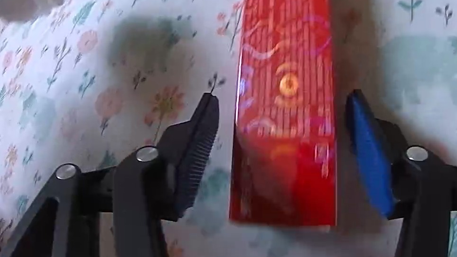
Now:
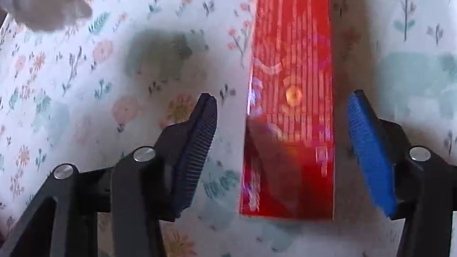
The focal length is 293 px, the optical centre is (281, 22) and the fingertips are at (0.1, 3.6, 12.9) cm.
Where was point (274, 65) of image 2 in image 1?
[267, 50]
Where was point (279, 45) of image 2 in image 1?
[272, 28]
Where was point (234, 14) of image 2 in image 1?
out of view
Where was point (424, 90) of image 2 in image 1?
[433, 75]
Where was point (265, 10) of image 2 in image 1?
out of view
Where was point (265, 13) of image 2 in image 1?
out of view
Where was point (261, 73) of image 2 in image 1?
[252, 59]
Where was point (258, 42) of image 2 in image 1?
[248, 26]
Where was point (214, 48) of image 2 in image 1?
[202, 35]
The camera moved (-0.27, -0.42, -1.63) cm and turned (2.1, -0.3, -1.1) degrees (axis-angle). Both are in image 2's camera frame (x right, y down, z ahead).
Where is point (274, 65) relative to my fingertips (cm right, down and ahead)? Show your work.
In image 1: (267, 50)
Lens distortion: small
Corrected for the turn = (267, 50) rotated by (-2.1, 0.3, 1.1) degrees = (268, 61)
Shift in x = 268 - 274 = -6 px, too small to triangulate
Depth by eye ≈ 13.8 cm
Right of the camera = (x - centre x) · depth / focal length = (274 - 281) · 13.8 / 293 = -0.3 cm
Down from the camera = (y - centre y) · depth / focal length = (65 - 22) · 13.8 / 293 = 2.0 cm
Offset = (right, down, depth) - fingertips = (-0.3, 2.0, 13.8) - (0.1, 3.6, 12.9) = (-0.4, -1.6, 0.9) cm
Is that point where the fingertips would close? maybe
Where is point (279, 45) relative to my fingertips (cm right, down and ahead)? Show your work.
In image 1: (272, 28)
Lens distortion: small
Corrected for the turn = (272, 28) rotated by (-2.1, 0.3, 1.1) degrees = (273, 39)
Shift in x = 273 - 279 = -6 px, too small to triangulate
Depth by eye ≈ 14.3 cm
Right of the camera = (x - centre x) · depth / focal length = (279 - 281) · 14.3 / 293 = -0.1 cm
Down from the camera = (y - centre y) · depth / focal length = (45 - 22) · 14.3 / 293 = 1.1 cm
Offset = (right, down, depth) - fingertips = (-0.1, 1.1, 14.3) - (0.1, 3.6, 12.9) = (-0.2, -2.5, 1.4) cm
Is that point where the fingertips would close? no
